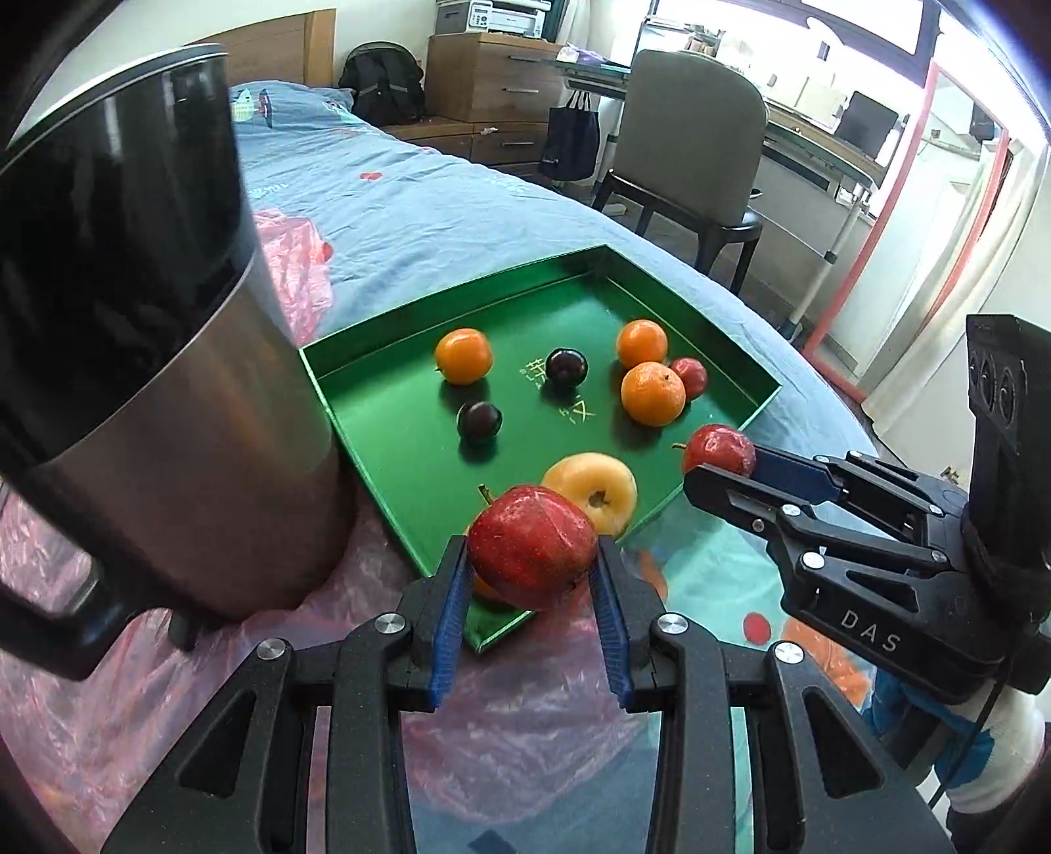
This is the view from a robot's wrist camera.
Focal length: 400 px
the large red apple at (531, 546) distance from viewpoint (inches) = 3.9
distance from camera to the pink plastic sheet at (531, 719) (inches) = 6.1
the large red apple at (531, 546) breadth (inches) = 1.2
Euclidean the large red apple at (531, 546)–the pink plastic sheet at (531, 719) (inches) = 4.5
